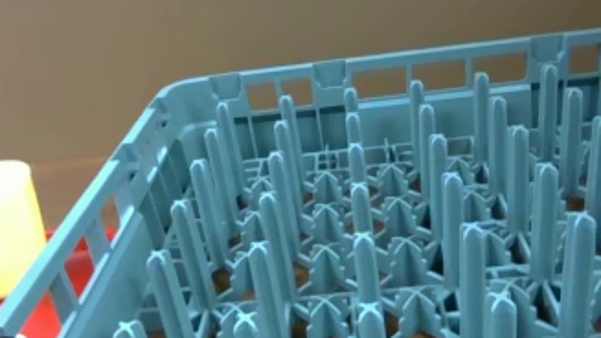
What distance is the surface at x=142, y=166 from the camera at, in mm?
438 millimetres
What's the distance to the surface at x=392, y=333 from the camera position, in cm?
36.3 centimetres
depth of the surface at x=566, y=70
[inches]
19.7 inches
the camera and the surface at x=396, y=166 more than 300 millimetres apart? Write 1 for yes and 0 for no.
1
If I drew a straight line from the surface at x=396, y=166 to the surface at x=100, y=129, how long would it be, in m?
0.332 metres
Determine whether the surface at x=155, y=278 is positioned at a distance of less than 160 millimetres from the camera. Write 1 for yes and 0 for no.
0
